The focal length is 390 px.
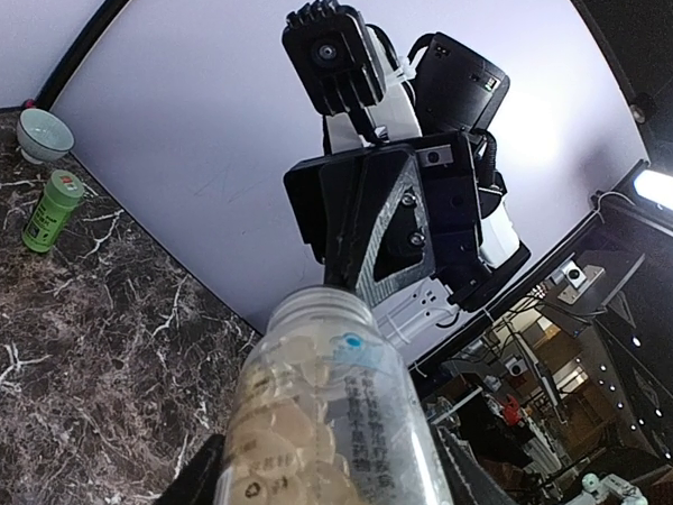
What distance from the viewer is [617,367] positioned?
471.7 cm

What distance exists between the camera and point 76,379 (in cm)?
34.6

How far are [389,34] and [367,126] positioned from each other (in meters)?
0.536

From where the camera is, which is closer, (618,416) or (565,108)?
(565,108)

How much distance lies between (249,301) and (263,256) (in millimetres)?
109

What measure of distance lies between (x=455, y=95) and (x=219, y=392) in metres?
0.503

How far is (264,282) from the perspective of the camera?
2.580ft

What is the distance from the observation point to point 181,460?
0.388m

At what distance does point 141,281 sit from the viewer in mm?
557

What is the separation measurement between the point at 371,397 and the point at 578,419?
6.014m

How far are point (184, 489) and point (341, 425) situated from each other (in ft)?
0.114

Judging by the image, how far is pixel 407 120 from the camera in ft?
0.662

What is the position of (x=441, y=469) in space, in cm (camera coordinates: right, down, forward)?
(2.3, 4.6, 7.1)

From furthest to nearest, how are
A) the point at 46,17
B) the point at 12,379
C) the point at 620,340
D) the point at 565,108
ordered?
1. the point at 620,340
2. the point at 565,108
3. the point at 46,17
4. the point at 12,379

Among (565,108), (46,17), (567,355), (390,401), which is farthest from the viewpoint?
(567,355)

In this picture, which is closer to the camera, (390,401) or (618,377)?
(390,401)

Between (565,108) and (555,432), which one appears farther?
(555,432)

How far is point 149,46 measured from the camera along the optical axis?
599 mm

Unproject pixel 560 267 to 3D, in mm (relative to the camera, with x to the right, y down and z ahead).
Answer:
(512, 36, 779)

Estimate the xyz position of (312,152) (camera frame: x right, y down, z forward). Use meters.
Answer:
(-0.044, -0.184, 0.691)

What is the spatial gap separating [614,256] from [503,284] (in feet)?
1.395

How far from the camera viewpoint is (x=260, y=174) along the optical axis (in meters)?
0.703

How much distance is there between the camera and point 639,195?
583mm
